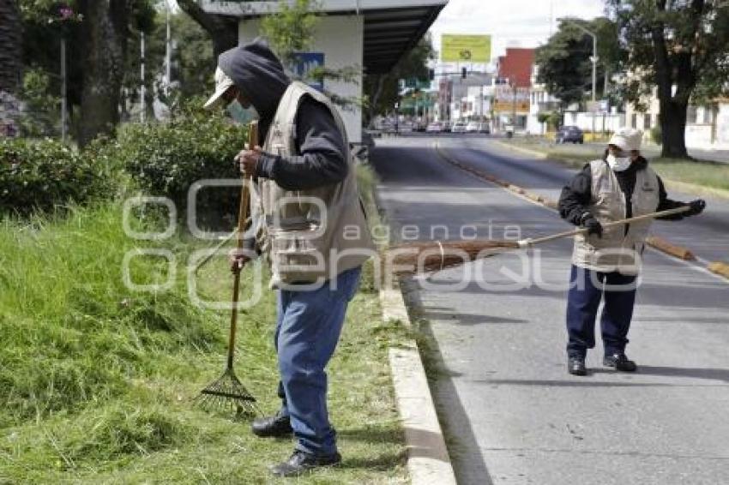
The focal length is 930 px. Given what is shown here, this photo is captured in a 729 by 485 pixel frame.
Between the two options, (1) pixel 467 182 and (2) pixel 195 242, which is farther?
(1) pixel 467 182

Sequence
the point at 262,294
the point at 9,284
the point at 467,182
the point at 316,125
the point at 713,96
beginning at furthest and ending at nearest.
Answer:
the point at 713,96 → the point at 467,182 → the point at 262,294 → the point at 9,284 → the point at 316,125

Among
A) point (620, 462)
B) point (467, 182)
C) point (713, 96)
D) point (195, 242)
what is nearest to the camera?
point (620, 462)

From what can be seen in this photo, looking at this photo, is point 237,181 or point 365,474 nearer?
point 365,474

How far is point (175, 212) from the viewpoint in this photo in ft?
32.9

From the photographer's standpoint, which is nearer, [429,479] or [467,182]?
[429,479]

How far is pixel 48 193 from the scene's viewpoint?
8.43 meters

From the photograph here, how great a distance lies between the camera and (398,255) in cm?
641

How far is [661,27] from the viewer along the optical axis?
33219 mm

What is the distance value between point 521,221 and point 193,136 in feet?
22.6

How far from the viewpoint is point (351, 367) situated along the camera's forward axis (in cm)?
588

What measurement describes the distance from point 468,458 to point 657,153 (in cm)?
4169

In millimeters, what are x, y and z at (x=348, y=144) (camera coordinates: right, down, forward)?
(-69, -428, 4039)

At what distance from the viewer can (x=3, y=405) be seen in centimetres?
448

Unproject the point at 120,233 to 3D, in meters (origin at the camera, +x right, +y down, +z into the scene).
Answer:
(-1.82, -0.07, 6.93)

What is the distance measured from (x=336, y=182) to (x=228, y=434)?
1448 mm

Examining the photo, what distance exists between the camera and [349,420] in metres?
4.84

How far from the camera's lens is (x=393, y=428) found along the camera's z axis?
15.5 feet

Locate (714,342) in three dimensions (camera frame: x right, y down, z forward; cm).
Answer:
(272, 77, 718)

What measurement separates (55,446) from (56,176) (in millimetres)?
4981

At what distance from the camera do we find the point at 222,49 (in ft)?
60.7

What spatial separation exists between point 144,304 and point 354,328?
170 cm

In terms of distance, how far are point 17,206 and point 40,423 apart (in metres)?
4.53
